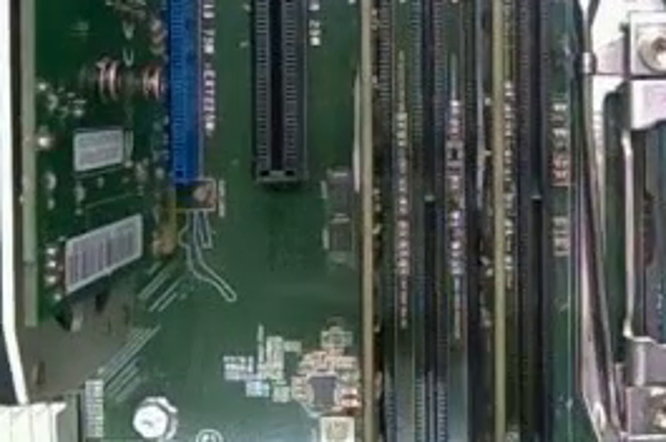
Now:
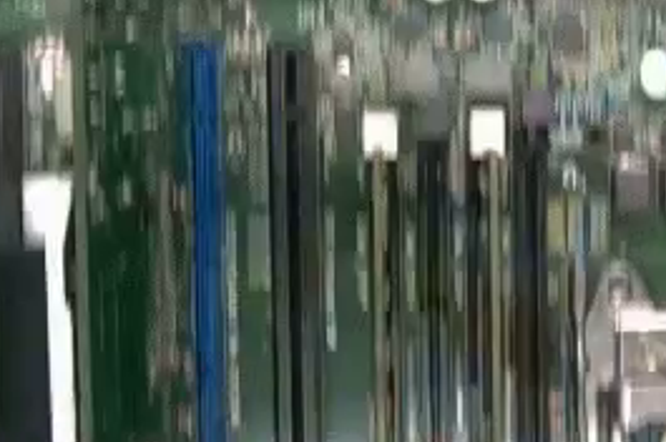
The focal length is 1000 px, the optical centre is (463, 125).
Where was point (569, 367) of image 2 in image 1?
[573, 70]
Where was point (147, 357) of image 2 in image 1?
out of view
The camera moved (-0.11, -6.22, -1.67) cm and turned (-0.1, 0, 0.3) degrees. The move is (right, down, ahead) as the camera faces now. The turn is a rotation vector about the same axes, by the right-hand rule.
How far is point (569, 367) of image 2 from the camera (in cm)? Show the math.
Match in image 1: (573, 70)
Lens distortion: small
With the camera's turn undone = (573, 70) rotated by (0.1, 0, -0.3) degrees = (573, 68)
Disparity in y = 68 - 367 = -299 px
Pixels from centre = 68 - 125 = -57 px
Depth = (focal length × move down - pixels from centre × move ahead) / disparity = (1000 × (-6.22) - (-57) × (-1.67)) / (-299) = (-6220 - 95.19) / (-299) = -6315.19 / (-299) = 21.1 cm
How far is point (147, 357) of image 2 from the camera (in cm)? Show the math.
Match in image 1: out of view, so can't triangulate
Depth by eye ≈ 16.4 cm
